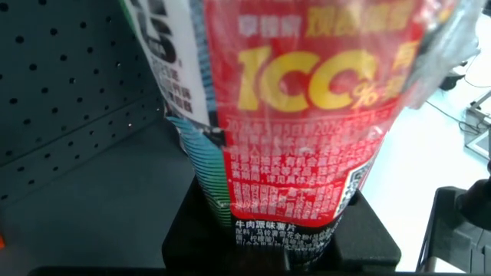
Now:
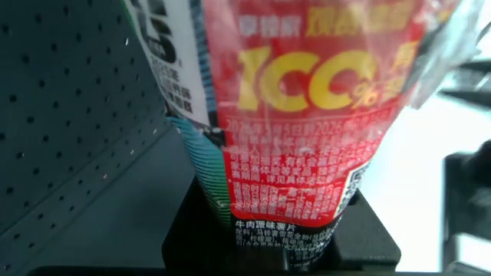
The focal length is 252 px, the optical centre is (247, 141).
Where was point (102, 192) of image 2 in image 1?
[125, 135]
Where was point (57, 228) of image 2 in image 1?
[80, 157]
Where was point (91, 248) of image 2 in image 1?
[107, 182]
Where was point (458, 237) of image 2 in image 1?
[434, 258]
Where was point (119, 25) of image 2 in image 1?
out of view
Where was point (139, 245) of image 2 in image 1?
[151, 190]
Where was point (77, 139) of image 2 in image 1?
[120, 79]
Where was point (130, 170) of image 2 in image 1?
[153, 123]
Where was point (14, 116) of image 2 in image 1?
[79, 40]
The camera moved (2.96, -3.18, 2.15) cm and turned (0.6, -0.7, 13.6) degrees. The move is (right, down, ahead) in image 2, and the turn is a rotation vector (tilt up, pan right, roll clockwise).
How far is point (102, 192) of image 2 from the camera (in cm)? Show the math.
Same point in image 1: (125, 135)
Lens distortion: small
With the camera's turn undone = (125, 135) rotated by (-0.6, 0.7, -13.6) degrees = (131, 166)
Shift in x = 131 − 102 = 29 px
Pixels from centre = 131 − 247 = -116 px
Depth = (focal length × move right − pixels from centre × move ahead) / shift = (252 × 2.96 − (-116) × 2.15) / 29 = (745.92 − (-249.4)) / 29 = 995.32 / 29 = 34.3 cm
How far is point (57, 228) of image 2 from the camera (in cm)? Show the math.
Same point in image 1: (80, 157)
Lens distortion: small
With the camera's turn undone = (80, 157) rotated by (-0.6, 0.7, -13.6) degrees = (93, 198)
Shift in x = 93 − 57 = 36 px
Pixels from centre = 93 − 247 = -154 px
Depth = (focal length × move right − pixels from centre × move ahead) / shift = (252 × 2.96 − (-154) × 2.15) / 36 = (745.92 − (-331.1)) / 36 = 1077.02 / 36 = 29.9 cm
